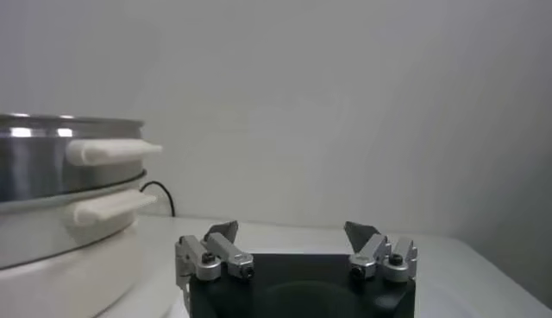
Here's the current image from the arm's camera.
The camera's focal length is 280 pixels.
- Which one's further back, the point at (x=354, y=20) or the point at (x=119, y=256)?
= point at (x=354, y=20)
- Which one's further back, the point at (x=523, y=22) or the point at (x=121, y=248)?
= point at (x=523, y=22)
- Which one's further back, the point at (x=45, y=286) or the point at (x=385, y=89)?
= point at (x=385, y=89)
